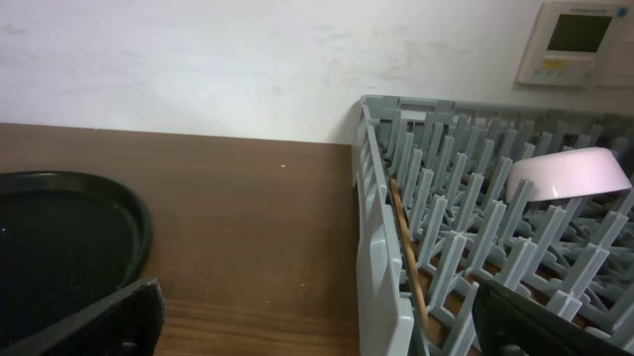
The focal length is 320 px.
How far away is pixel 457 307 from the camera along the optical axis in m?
0.290

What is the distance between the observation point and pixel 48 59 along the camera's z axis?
0.571 meters

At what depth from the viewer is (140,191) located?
450mm

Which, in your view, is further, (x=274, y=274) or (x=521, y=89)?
(x=521, y=89)

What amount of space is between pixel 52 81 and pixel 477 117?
77.7cm

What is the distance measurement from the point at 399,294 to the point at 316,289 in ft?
0.483

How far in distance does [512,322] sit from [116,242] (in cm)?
38.5

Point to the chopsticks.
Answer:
[406,237]

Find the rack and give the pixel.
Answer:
(381, 246)

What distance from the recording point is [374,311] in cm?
22.7

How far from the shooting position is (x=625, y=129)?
1.772 feet

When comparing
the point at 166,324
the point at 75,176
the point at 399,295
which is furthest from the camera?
the point at 75,176

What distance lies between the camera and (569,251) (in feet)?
1.153

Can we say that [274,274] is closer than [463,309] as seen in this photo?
No

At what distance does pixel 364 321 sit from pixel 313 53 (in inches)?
17.22

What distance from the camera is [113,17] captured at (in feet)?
1.746

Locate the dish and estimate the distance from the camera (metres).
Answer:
[569,173], 0.332 metres

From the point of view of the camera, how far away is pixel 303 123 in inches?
24.02

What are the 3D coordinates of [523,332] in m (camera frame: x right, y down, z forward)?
(0.048, 0.036, 0.073)

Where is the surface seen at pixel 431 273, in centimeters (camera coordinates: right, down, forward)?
(11.7, 9.7, 32.0)
